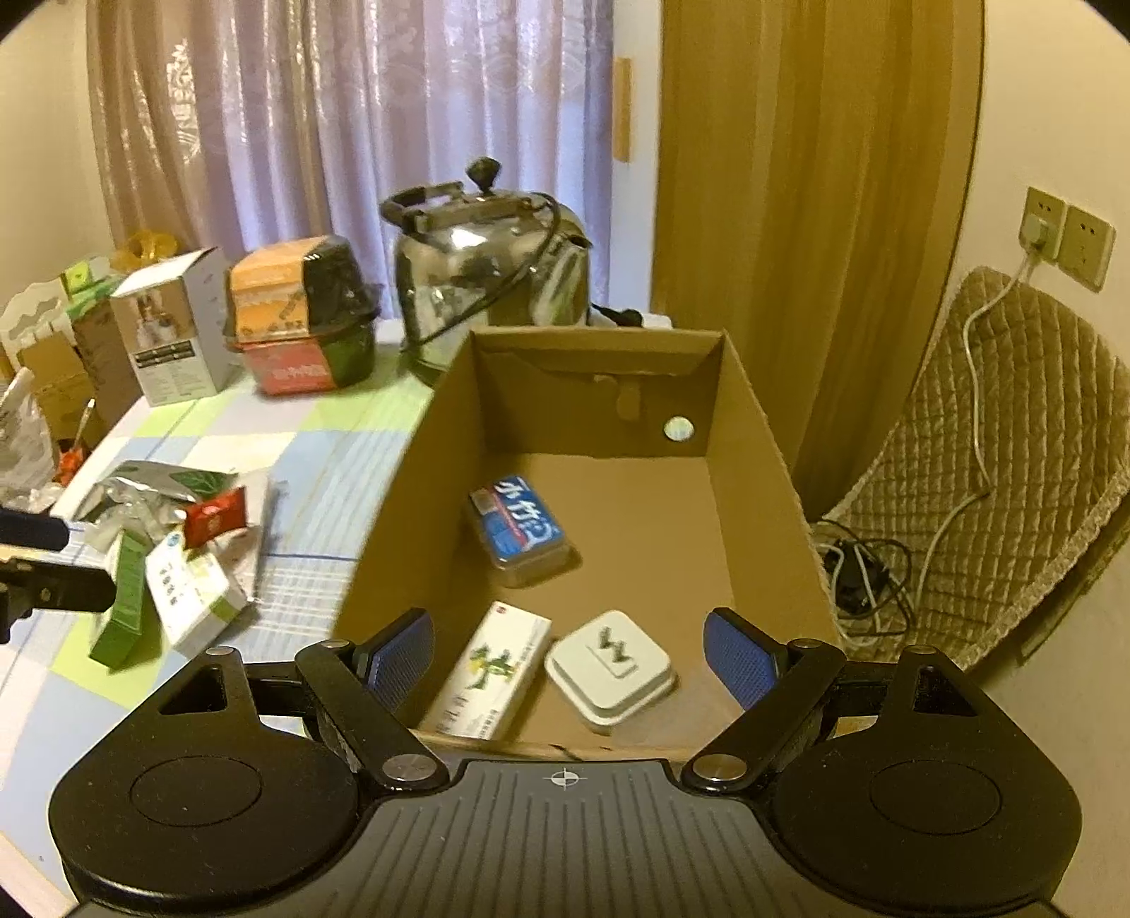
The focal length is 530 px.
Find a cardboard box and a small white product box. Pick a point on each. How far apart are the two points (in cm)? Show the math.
Cardboard box: pixel (170, 307), depth ≈ 50.0 cm
Small white product box: pixel (484, 690), depth ≈ 28.5 cm
Difference in the image plane ≈ 56.5 cm
Depth difference = 50.0 − 28.5 = 21.5 cm
Total distance = √(difference in the image plane² + depth difference²) = √(56.5² + 21.5²) = 60.5 cm
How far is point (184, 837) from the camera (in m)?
0.036
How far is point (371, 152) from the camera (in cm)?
121.8
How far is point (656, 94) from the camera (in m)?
0.543
